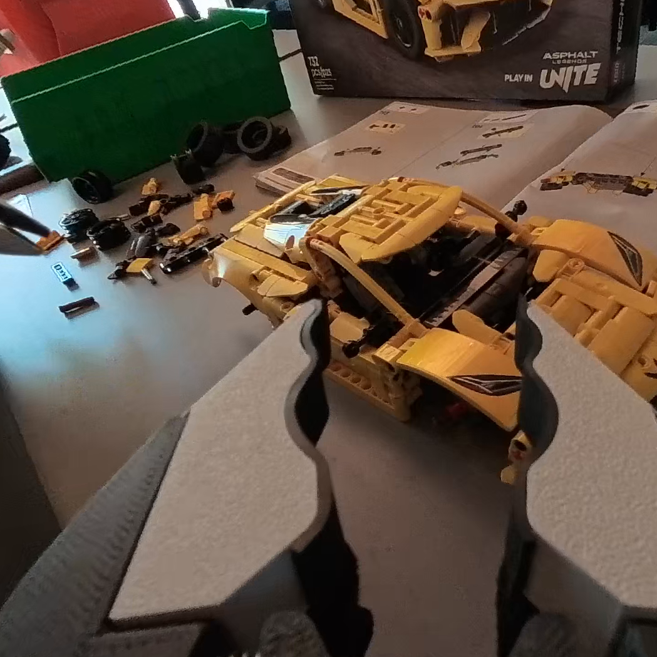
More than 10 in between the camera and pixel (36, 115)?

Yes.

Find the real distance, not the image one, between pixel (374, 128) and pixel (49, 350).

Looks like 13.8 in.

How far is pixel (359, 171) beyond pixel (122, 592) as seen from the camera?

Approximately 15.3 in.

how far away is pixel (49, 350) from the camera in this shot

Roughly 15.4 in.

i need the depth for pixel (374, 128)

20.8 in or so.

